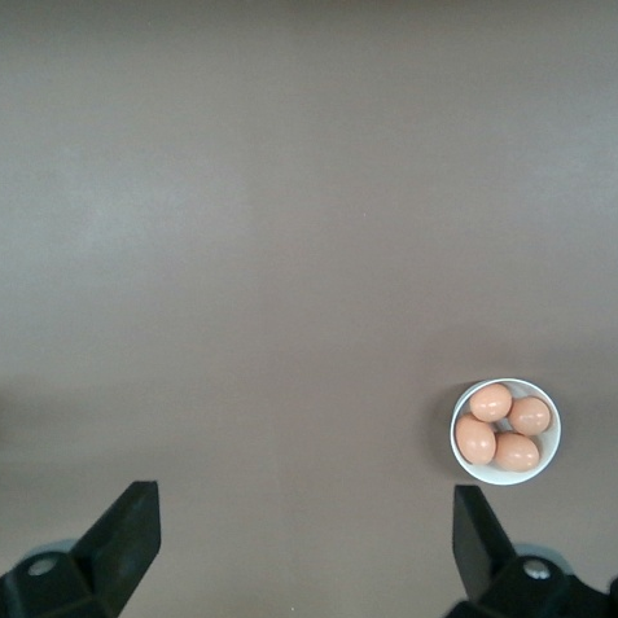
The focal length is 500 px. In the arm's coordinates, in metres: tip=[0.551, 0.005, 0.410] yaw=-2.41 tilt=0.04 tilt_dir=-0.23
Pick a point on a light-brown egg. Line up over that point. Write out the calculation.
Light-brown egg: at (529, 417)
Spot straight below the gripper: (338, 334)
Gap right in the image ≈ 0.202 m
Gap up in the image ≈ -0.085 m
Image right, in the arm's axes = (cos(yaw), sin(yaw)) = (cos(-2.41), sin(-2.41)) = (-0.744, -0.668)
Image up, in the arm's axes = (-sin(yaw), cos(yaw)) = (0.668, -0.744)
Move = gap right × image right + gap up × image up = 0.202 × (-0.744, -0.668) + (-0.085) × (0.668, -0.744) = (-0.207, -0.072) m
Goal = tip + move = (0.551, 0.005) + (-0.207, -0.072) = (0.344, -0.067) m
Length of the move = √((-0.207)² + (-0.072)²) = 0.219 m
Lined up before moving (within 0.02 m)? 0.219 ≥ 0.02, so no
